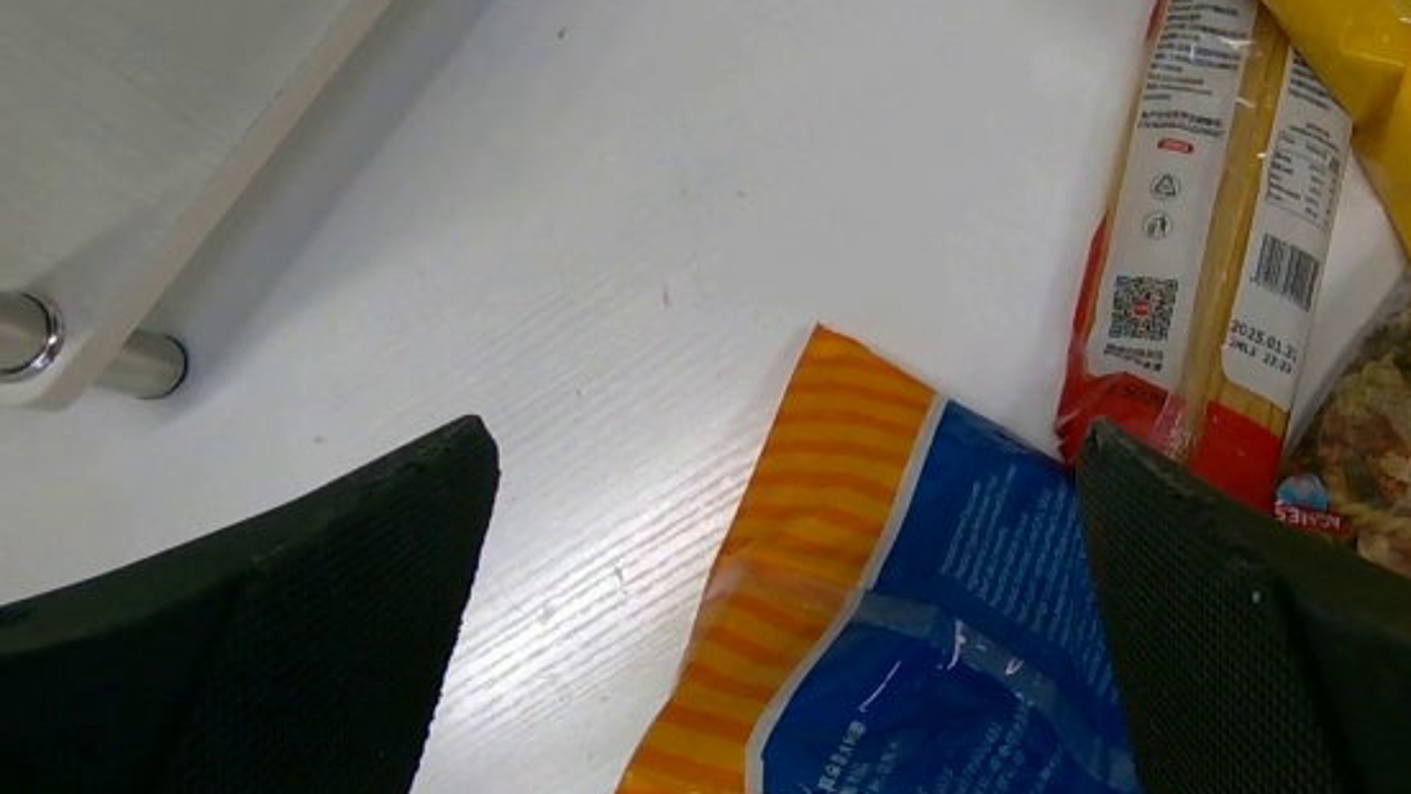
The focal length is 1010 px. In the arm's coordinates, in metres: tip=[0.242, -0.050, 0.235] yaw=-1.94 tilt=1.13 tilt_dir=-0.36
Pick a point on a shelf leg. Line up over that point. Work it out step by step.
Shelf leg: at (39, 341)
Spot straight below the gripper: (811, 511)
Gap right in the picture ≈ -0.242 m
Gap up in the picture ≈ 0.049 m
Picture right, in the arm's axes = (cos(yaw), sin(yaw)) = (cos(-1.94), sin(-1.94)) = (-0.361, -0.933)
Picture up, in the arm's axes = (-sin(yaw), cos(yaw)) = (0.933, -0.361)
Move = gap right × picture right + gap up × picture up = -0.242 × (-0.361, -0.933) + 0.049 × (0.933, -0.361) = (0.133, 0.208) m
Target = tip + move = (0.242, -0.050) + (0.133, 0.208) = (0.375, 0.158) m
Length of the move = √(0.133² + 0.208²) = 0.247 m
Lined up already (within 0.02 m)? 0.247 ≥ 0.02, so no
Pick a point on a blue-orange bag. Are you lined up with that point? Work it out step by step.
Blue-orange bag: at (871, 672)
Spot straight below the gripper: (811, 511)
Gap right in the picture ≈ 0.018 m
Gap up in the picture ≈ -0.046 m
Picture right, in the arm's axes = (cos(yaw), sin(yaw)) = (cos(-1.94), sin(-1.94)) = (-0.361, -0.933)
Picture up, in the arm's axes = (-sin(yaw), cos(yaw)) = (0.933, -0.361)
Move = gap right × picture right + gap up × picture up = 0.018 × (-0.361, -0.933) + (-0.046) × (0.933, -0.361) = (-0.049, 0.000) m
Target = tip + move = (0.242, -0.050) + (-0.049, 0.000) = (0.193, -0.050) m
Length of the move = √((-0.049)² + 0.000²) = 0.049 m
Lined up (within 0.02 m)? 0.049 ≥ 0.02, so no
